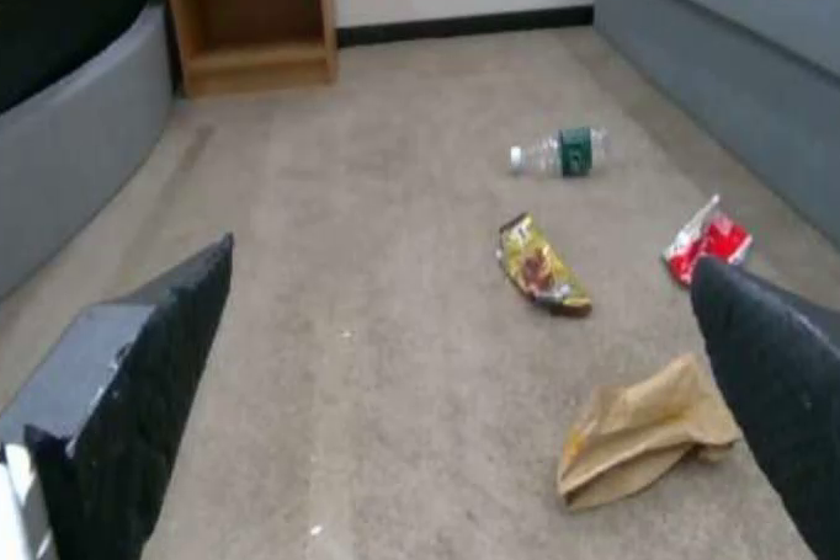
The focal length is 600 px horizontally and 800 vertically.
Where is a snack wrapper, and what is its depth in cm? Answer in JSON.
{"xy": [527, 260], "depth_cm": 89.9}
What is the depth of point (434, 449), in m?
0.652
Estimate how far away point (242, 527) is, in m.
0.591
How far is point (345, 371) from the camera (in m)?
0.758
